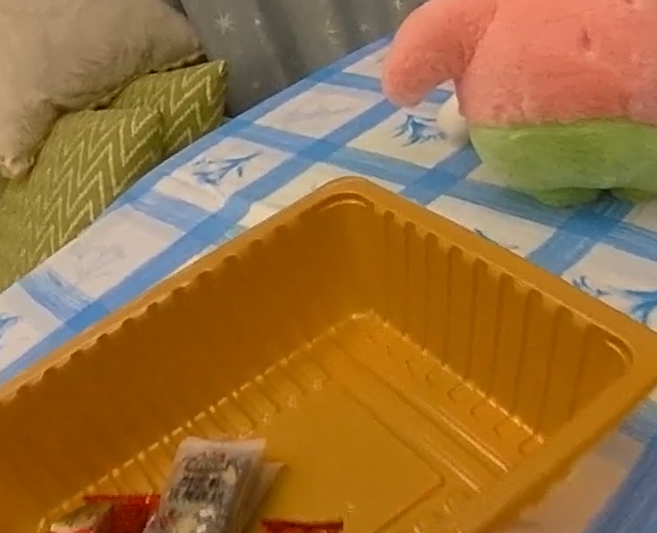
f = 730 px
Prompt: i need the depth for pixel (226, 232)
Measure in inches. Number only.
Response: 20.3

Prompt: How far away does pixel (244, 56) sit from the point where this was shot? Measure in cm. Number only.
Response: 123.5

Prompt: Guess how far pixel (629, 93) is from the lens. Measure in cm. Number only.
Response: 34.8

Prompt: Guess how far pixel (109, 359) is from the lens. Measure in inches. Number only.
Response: 13.6

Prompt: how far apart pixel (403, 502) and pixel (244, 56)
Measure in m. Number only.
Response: 1.057

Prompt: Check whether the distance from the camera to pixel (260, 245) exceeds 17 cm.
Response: yes

